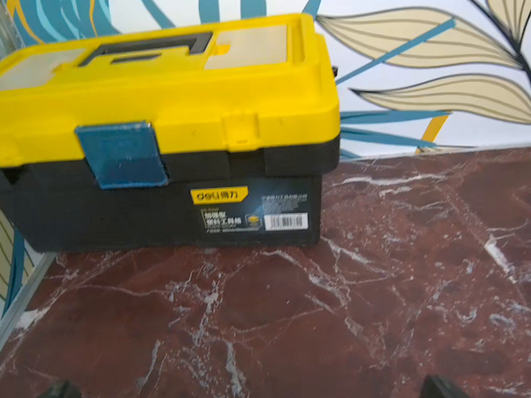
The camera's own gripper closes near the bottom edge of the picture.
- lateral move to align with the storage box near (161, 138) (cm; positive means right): -7
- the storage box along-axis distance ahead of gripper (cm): 21
